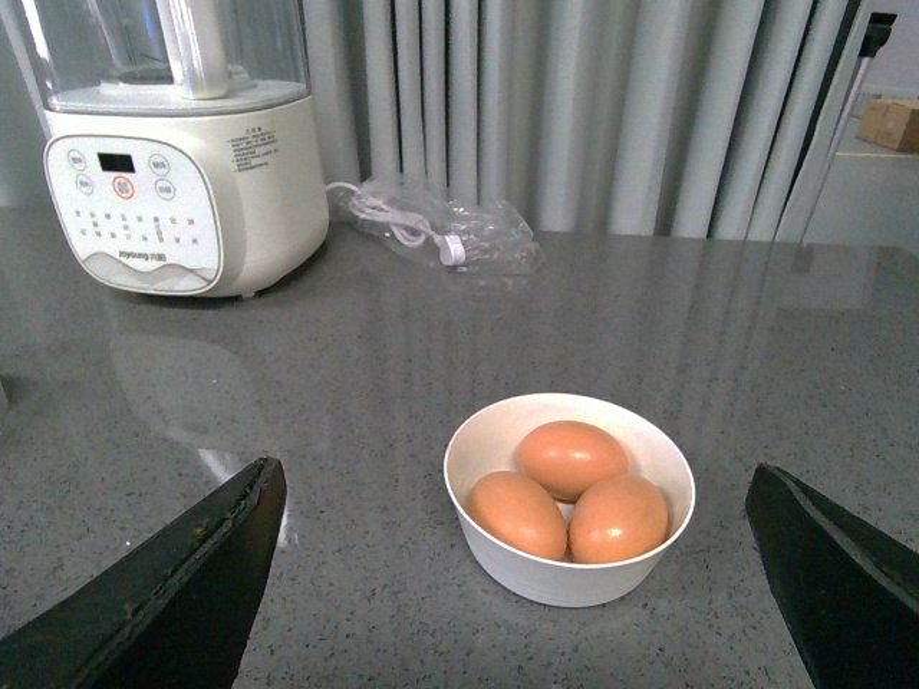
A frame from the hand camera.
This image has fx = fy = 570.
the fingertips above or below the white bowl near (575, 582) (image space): above
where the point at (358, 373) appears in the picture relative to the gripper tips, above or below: above
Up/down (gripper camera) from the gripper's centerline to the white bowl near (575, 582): down
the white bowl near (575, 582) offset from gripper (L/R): right: 4 cm
